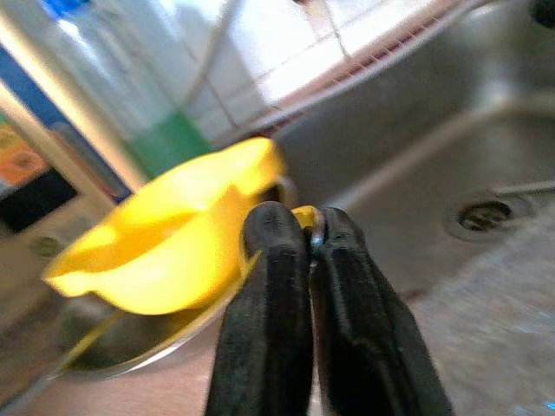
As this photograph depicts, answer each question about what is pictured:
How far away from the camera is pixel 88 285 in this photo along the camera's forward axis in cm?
17.7

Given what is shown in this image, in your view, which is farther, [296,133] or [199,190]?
[296,133]

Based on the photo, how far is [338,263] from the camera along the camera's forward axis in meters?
0.071

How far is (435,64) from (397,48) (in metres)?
0.060

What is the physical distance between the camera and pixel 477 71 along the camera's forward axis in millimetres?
463

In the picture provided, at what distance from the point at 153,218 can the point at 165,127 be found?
80mm

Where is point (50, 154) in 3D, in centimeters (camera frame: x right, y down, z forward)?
(-18.0, -4.2, 27.2)

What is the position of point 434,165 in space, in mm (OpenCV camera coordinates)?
(203, -57, 467)

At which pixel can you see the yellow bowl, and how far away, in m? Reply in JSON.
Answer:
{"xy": [166, 251], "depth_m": 0.161}

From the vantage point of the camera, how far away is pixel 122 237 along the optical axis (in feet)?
0.801

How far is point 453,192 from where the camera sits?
0.421 meters

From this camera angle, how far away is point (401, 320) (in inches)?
2.44

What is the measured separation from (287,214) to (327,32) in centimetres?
46.7

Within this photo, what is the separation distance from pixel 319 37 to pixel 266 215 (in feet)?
1.519

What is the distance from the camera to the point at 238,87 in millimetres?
475

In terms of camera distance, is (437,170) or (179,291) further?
(437,170)

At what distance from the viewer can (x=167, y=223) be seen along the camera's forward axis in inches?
10.19

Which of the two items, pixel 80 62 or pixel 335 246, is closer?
pixel 335 246
